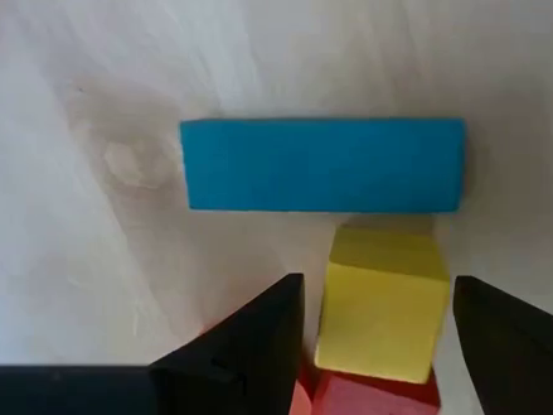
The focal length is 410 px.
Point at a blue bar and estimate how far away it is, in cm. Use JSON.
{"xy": [323, 164], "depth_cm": 11.3}
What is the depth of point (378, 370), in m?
0.107
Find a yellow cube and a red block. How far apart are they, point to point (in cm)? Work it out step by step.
Yellow cube: pixel (383, 304), depth ≈ 10.3 cm
Red block: pixel (367, 405), depth ≈ 11.2 cm
Gap across the image ≈ 3.0 cm
Depth gap = 11.2 - 10.3 = 0.9 cm
Total distance = √(gap across the image² + depth gap²) = √(3.0² + 0.9²) = 3.1 cm
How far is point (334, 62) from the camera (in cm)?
11.4
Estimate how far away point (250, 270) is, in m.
0.134
